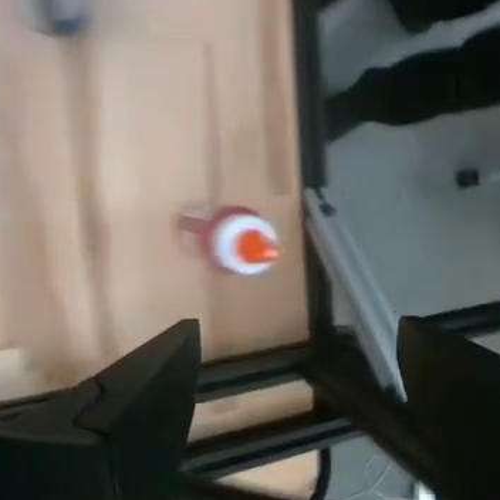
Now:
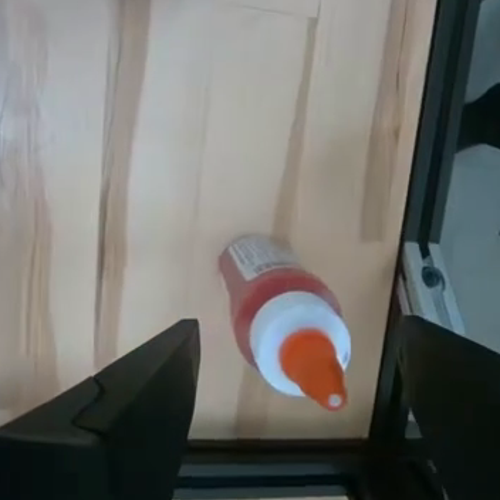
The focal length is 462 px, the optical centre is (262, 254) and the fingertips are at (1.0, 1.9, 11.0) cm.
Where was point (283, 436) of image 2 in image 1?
[247, 350]
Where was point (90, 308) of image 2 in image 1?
[86, 279]
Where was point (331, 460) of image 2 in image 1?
[286, 356]
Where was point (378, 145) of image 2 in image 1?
[272, 126]
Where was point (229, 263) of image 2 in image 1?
[186, 219]
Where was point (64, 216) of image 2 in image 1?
[52, 213]
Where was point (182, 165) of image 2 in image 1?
[135, 159]
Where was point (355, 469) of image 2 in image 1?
[305, 358]
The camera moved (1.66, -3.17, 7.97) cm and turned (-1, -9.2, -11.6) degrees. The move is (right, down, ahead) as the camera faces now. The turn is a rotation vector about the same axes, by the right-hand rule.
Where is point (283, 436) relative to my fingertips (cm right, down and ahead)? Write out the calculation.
Same point in image 1: (247, 350)
Lens distortion: small
Without the rotation = (247, 350) rotated by (1, 9.2, 11.6) degrees = (303, 345)
Disparity in y = 345 - 436 = -91 px
Pixels from centre = 345 - 254 = 91 px
Depth = (focal length · move down - pixels from centre · move ahead) / disparity = (462 · (-3.17) - 91 · 7.97) / (-91) = (-1464.54 - 725.27) / (-91) = -2189.81 / (-91) = 24.1 cm
Right of the camera = (x - centre x) · depth / focal length = (283 - 262) · 24.1 / 462 = 1.1 cm
Down from the camera = (y - centre y) · depth / focal length = (436 - 254) · 24.1 / 462 = 9.5 cm
From the fingertips = (right, down, depth) - fingertips = (1.1, 9.5, 24.1) - (1.0, 1.9, 11.0) = (0.1, 7.6, 13.1) cm
If I closed now, would that point be between the fingertips? no
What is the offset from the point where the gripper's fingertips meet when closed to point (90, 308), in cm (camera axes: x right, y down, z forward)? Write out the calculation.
Same point in image 1: (86, 279)
Lens distortion: small
Without the rotation = (86, 279) rotated by (1, 9.2, 11.6) degrees = (166, 243)
Disparity in x = 166 - 90 = 76 px
Pixels from centre = 166 - 262 = -96 px
Depth = (focal length · move right - pixels from centre · move ahead) / disparity = (462 · 1.66 - (-96) · 7.97) / 76 = (766.92 - (-765.12)) / 76 = 1532.04 / 76 = 20.2 cm
Right of the camera = (x - centre x) · depth / focal length = (90 - 262) · 20.2 / 462 = -7.5 cm
Down from the camera = (y - centre y) · depth / focal length = (308 - 254) · 20.2 / 462 = 2.4 cm
From the fingertips = (right, down, depth) - fingertips = (-7.5, 2.4, 20.2) - (1.0, 1.9, 11.0) = (-8.5, 0.5, 9.2) cm
If I closed now, would that point be between the fingertips? no
